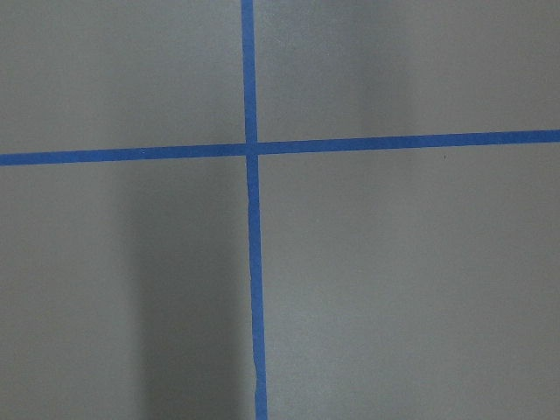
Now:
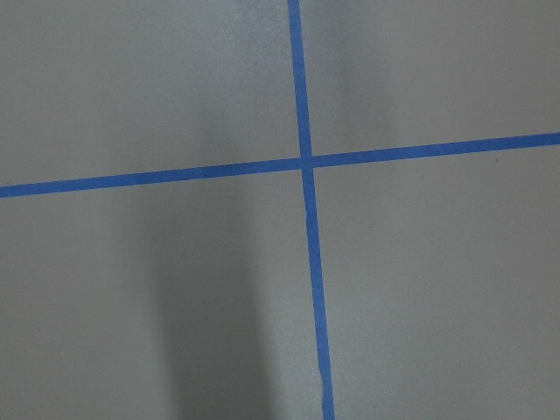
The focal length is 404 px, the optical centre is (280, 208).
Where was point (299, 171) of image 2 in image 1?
[244, 157]
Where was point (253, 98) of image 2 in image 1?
[200, 79]
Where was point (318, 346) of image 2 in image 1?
[253, 336]
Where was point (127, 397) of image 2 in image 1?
[58, 379]
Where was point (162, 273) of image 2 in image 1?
[99, 254]
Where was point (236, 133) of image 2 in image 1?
[181, 115]
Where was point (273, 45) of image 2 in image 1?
[223, 26]
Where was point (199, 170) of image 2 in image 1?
[142, 151]
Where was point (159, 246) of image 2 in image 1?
[98, 226]
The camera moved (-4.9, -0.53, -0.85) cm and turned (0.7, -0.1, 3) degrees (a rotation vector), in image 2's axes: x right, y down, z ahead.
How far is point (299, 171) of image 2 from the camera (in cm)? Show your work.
In image 1: (244, 157)
Lens distortion: small
With the camera's turn undone = (244, 157) rotated by (-0.7, 0.1, -3) degrees = (242, 164)
Disparity in x = 242 - 299 = -57 px
Pixels from centre = 242 - 280 = -38 px
Depth = (focal length * move right - pixels from centre * move ahead) / disparity = (404 * (-4.9) - (-38) * (-0.85)) / (-57) = (-1979.6 - 32.3) / (-57) = -2011.9 / (-57) = 35.3 cm
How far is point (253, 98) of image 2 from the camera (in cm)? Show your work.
In image 1: (200, 79)
Lens distortion: small
With the camera's turn undone = (200, 79) rotated by (-0.7, 0.1, -3) degrees = (195, 89)
Disparity in x = 195 - 253 = -58 px
Pixels from centre = 195 - 280 = -85 px
Depth = (focal length * move right - pixels from centre * move ahead) / disparity = (404 * (-4.9) - (-85) * (-0.85)) / (-58) = (-1979.6 - 72.25) / (-58) = -2051.85 / (-58) = 35.4 cm
